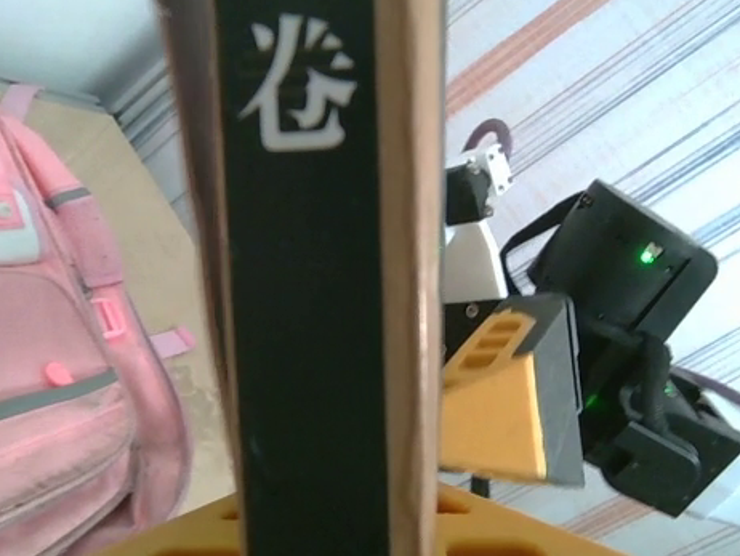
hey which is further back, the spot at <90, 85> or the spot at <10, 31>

the spot at <90, 85>

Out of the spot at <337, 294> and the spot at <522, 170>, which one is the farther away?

the spot at <522, 170>

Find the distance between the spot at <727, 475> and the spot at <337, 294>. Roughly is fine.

approx. 33 centimetres

